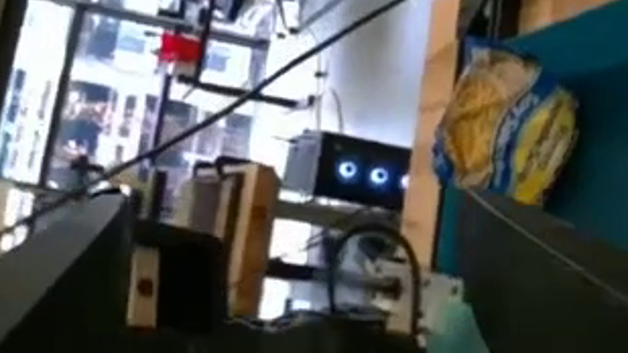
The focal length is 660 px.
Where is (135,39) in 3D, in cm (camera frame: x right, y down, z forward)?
(-120.1, -91.6, 428.4)

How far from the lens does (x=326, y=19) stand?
171.81 inches

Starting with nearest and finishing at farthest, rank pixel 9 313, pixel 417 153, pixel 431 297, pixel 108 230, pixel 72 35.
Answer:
pixel 9 313, pixel 108 230, pixel 431 297, pixel 417 153, pixel 72 35

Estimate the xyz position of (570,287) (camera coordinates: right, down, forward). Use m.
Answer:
(0.029, 0.012, 0.081)

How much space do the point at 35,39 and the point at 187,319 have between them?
4.40 meters

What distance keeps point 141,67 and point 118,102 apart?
275 millimetres

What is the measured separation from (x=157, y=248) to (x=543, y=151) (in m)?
0.36

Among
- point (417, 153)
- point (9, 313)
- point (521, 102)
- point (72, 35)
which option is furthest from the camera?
point (72, 35)

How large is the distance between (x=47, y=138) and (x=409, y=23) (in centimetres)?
254.9

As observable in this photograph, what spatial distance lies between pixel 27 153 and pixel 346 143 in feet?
8.66

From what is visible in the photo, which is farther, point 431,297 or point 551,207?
point 431,297

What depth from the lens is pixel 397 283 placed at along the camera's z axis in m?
0.71

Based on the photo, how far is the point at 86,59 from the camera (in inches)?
166.53

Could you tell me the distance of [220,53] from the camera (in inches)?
175.85

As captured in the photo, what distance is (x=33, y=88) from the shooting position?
415.6 cm

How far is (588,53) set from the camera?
0.49 metres

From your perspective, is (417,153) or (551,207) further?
(417,153)

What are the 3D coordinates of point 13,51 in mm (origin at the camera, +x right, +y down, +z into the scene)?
(-1980, -816, 4124)

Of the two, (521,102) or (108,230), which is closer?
(108,230)

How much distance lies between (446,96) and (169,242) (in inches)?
21.62

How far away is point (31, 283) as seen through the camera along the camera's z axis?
0.234 feet

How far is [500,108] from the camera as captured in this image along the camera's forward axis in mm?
500

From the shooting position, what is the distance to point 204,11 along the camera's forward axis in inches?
171.85
